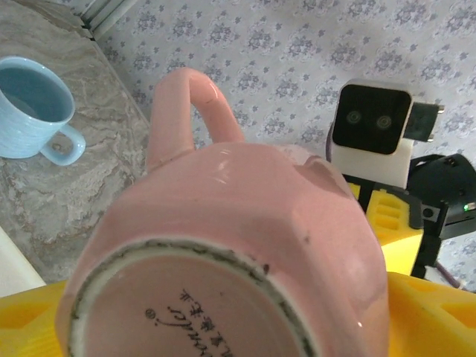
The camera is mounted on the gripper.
> If the pink faceted ceramic mug seen at column 240, row 252 and the blue mug seen at column 37, row 102 traded places, would the blue mug seen at column 37, row 102 then be on the left or right of the pink faceted ceramic mug seen at column 240, row 252 in the photo? Answer in JSON.
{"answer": "right"}
> Would a rightward swipe starting at the pink faceted ceramic mug seen at column 240, row 252, as seen by the camera, head toward the blue mug seen at column 37, row 102? Answer in JSON.
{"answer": "no"}
> If you spun the picture half a turn, which of the pink faceted ceramic mug seen at column 240, row 252 or the blue mug seen at column 37, row 102 would sit higher in the frame? Answer in JSON.
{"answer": "the pink faceted ceramic mug"}
> Ranking the objects by how close they appear to the image's bottom edge, closest first, does the pink faceted ceramic mug seen at column 240, row 252 rank above the blue mug seen at column 37, row 102? Answer in JSON.
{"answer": "yes"}
> A gripper starting at the camera moves straight at a fixed speed. Which of the blue mug seen at column 37, row 102 or the pink faceted ceramic mug seen at column 240, row 252 takes less time to reach? Answer in JSON.
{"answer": "the pink faceted ceramic mug"}
